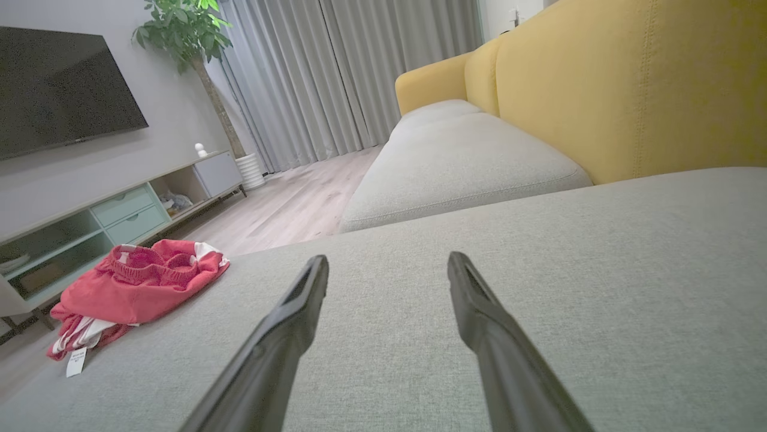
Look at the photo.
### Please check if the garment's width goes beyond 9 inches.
No

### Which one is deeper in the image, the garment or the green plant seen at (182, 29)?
The green plant

